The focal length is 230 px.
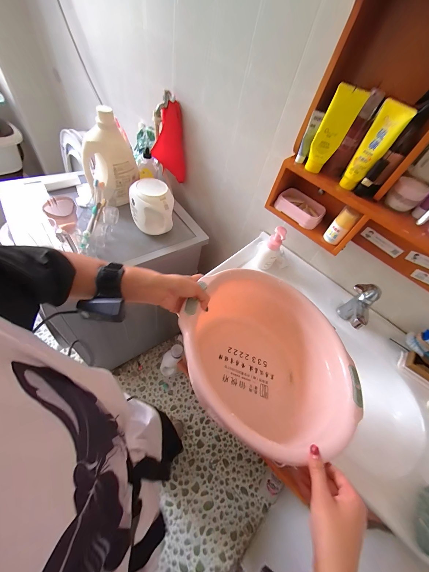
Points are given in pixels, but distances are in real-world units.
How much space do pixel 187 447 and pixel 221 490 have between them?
0.790 ft

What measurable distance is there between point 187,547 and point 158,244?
4.174 ft

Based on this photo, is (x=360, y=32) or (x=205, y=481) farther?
(x=205, y=481)

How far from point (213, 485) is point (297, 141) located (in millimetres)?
1433

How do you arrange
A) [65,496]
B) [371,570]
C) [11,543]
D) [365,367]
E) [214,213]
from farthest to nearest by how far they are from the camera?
[214,213] → [365,367] → [371,570] → [65,496] → [11,543]

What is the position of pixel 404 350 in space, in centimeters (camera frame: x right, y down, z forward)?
(57.2, 19.3, 68.6)

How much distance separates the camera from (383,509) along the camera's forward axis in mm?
502

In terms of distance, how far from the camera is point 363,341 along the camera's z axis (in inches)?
29.52

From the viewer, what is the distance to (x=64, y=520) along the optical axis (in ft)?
0.586

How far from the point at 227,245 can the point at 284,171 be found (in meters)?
0.491

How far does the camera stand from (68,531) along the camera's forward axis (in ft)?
0.590

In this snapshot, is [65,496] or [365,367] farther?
[365,367]

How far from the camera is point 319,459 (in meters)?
0.314

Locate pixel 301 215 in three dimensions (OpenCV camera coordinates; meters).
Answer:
(0.240, -0.194, 0.631)

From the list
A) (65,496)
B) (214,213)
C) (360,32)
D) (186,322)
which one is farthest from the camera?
(214,213)

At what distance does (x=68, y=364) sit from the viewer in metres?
0.252

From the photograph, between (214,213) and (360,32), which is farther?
(214,213)

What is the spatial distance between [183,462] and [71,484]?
1172 millimetres

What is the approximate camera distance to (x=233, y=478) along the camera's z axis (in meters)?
1.121

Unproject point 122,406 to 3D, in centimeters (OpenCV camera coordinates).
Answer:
(-14.7, 19.2, 36.3)

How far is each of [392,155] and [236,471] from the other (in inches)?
54.72

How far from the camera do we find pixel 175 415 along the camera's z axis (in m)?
1.241

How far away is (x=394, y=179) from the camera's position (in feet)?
1.529
